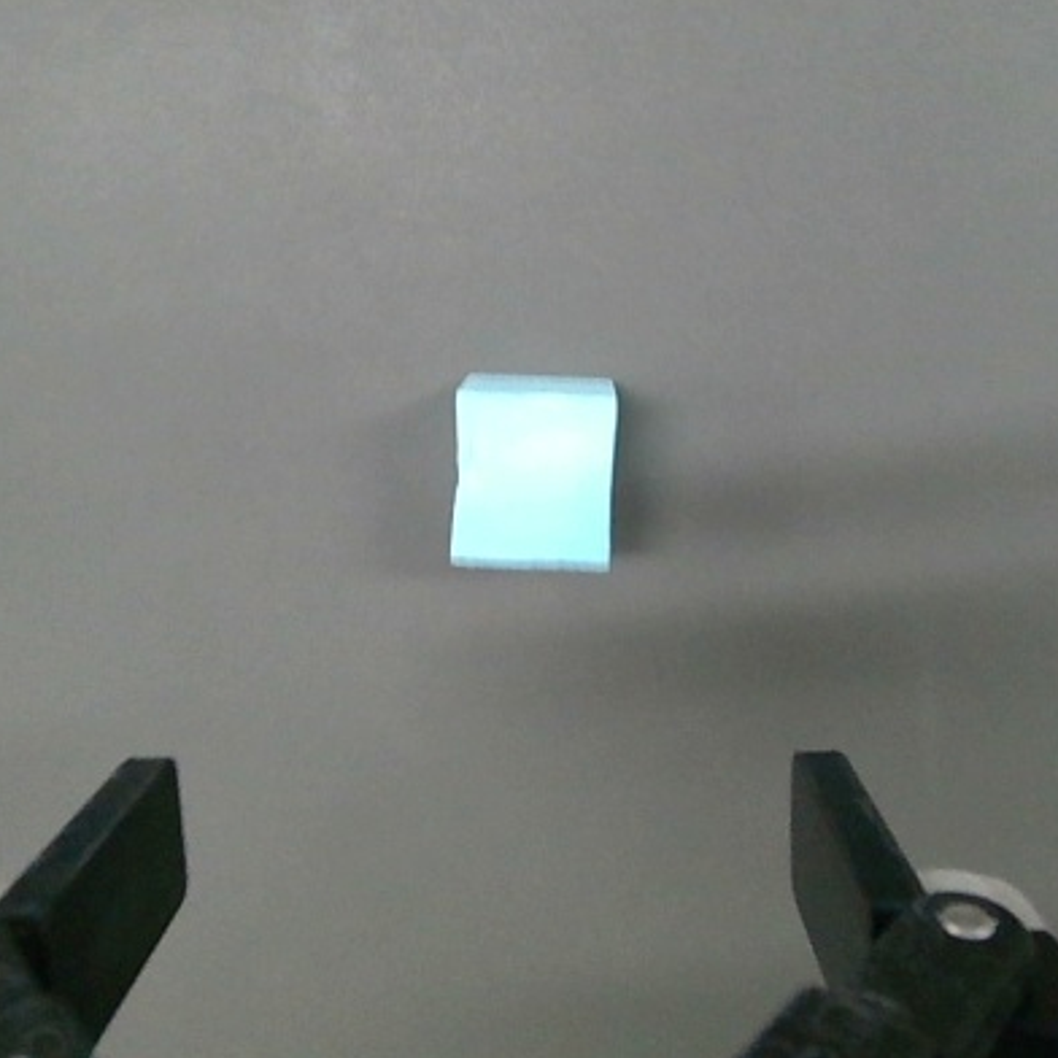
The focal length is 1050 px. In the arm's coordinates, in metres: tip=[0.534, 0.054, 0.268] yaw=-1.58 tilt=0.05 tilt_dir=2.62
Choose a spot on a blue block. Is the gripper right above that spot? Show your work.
Blue block: at (533, 508)
Spot straight below the gripper: (540, 533)
Gap right in the image ≈ -0.002 m
Gap up in the image ≈ 0.008 m
Image right, in the arm's axes = (cos(yaw), sin(yaw)) = (cos(-1.58), sin(-1.58)) = (-0.009, -1.000)
Image up, in the arm's axes = (-sin(yaw), cos(yaw)) = (1.000, -0.009)
Move = gap right · image right + gap up · image up = -0.002 · (-0.009, -1.000) + 0.008 · (1.000, -0.009) = (0.008, 0.002) m
Target = tip + move = (0.534, 0.054) + (0.008, 0.002) = (0.542, 0.056) m
Distance to move = √(0.008² + 0.002²) = 0.008 m
Lined up (within 0.02 m)? 0.008 < 0.02, so yes
